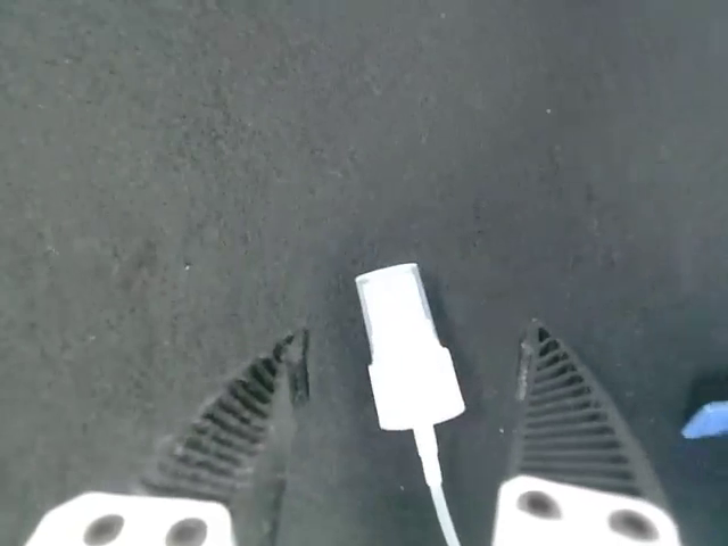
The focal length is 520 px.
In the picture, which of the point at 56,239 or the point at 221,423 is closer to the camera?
the point at 221,423

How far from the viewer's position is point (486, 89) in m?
0.174

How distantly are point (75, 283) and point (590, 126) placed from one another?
17.3cm

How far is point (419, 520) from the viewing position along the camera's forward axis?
0.512ft

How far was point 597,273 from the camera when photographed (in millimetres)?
175

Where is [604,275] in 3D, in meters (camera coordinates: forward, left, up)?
(0.175, -0.084, -0.003)

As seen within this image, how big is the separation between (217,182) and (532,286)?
0.105m

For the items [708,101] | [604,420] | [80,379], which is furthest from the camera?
[708,101]

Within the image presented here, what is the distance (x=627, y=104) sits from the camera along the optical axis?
0.607 ft

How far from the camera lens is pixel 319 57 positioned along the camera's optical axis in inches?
6.47

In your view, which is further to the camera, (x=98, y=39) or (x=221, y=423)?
(x=98, y=39)

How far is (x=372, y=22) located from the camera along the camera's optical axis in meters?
0.168

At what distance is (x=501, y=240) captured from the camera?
169mm

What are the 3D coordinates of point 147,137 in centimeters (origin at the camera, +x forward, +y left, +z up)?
(15.3, 6.2, 3.9)

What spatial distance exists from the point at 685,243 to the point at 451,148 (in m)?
0.092

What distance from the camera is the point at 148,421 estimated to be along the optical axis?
0.146m

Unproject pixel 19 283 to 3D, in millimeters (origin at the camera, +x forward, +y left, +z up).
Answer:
(143, 93, -4)

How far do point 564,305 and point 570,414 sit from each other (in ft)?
0.276

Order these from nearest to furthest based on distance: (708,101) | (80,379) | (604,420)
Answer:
(604,420)
(80,379)
(708,101)

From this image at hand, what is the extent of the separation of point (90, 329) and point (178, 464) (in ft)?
0.247

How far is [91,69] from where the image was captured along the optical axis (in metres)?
0.152

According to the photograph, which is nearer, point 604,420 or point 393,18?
point 604,420

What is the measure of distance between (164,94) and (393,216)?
0.078 meters
